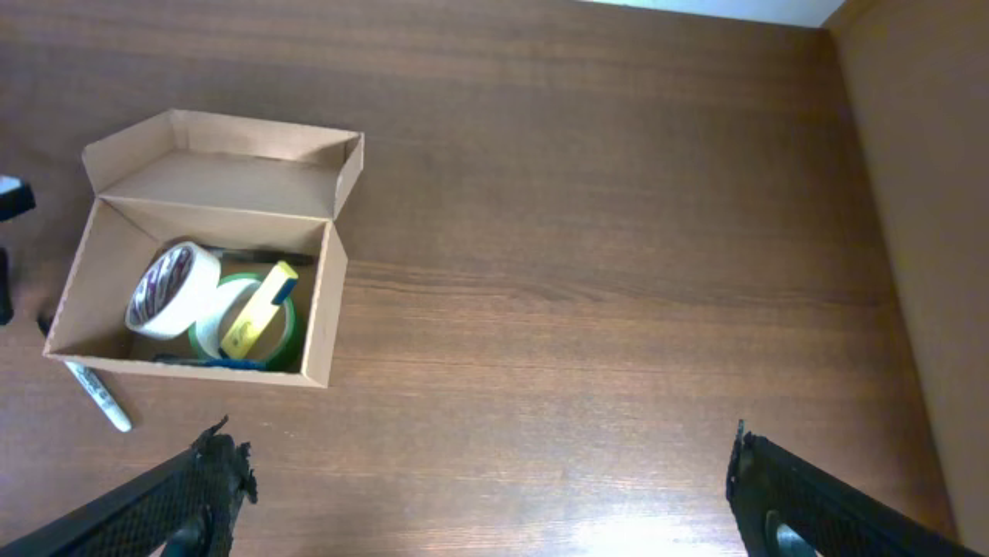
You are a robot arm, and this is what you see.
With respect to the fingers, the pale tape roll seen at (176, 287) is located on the left.
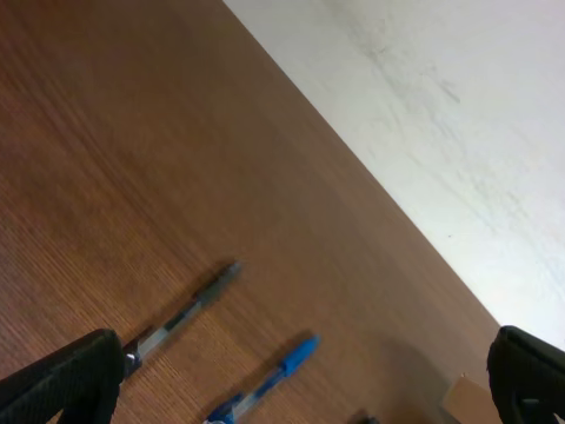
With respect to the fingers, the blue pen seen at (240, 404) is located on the left.
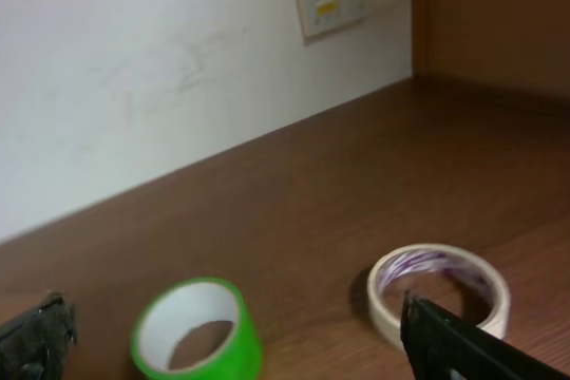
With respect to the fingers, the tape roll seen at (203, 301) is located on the left.
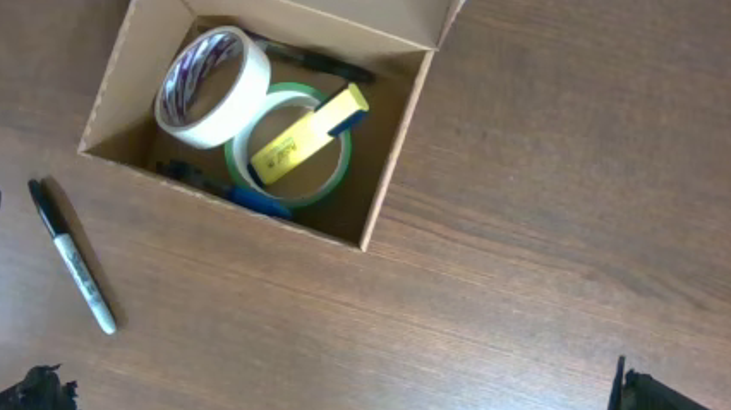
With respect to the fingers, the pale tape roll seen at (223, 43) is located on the left.
